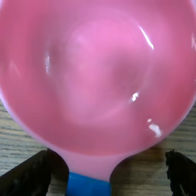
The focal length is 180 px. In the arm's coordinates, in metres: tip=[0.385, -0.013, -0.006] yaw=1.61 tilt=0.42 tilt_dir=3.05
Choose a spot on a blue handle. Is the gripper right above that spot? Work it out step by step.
Blue handle: pixel (88, 184)
Going straight down, the gripper lands at: (111, 161)
Offset right in the picture ≈ -0.010 m
Offset up in the picture ≈ -0.001 m
Picture right, in the arm's axes = (cos(yaw), sin(yaw)) = (cos(1.61), sin(1.61)) = (-0.039, 0.999)
Picture up, in the arm's axes = (-sin(yaw), cos(yaw)) = (-0.999, -0.039)
Move = offset right * picture right + offset up * picture up = -0.010 * (-0.039, 0.999) + (-0.001) * (-0.999, -0.039) = (0.001, -0.010) m
Goal = tip + move = (0.385, -0.013) + (0.001, -0.010) = (0.386, -0.023) m
Length of the move = sqrt(0.001^2 + (-0.010)^2) = 0.010 m
Lined up (within 0.02 m)? 0.010 < 0.02, so yes
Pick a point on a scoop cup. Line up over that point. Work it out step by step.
Scoop cup: pixel (97, 76)
Going straight down, the gripper lands at: (111, 161)
Offset right in the picture ≈ -0.007 m
Offset up in the picture ≈ 0.045 m
Picture right, in the arm's axes = (cos(yaw), sin(yaw)) = (cos(1.61), sin(1.61)) = (-0.039, 0.999)
Picture up, in the arm's axes = (-sin(yaw), cos(yaw)) = (-0.999, -0.039)
Move = offset right * picture right + offset up * picture up = -0.007 * (-0.039, 0.999) + 0.045 * (-0.999, -0.039) = (-0.045, -0.009) m
Goal = tip + move = (0.385, -0.013) + (-0.045, -0.009) = (0.340, -0.022) m
Length of the move = sqrt((-0.045)^2 + (-0.009)^2) = 0.046 m
Lined up before moving (within 0.02 m)? 0.046 >= 0.02, so no
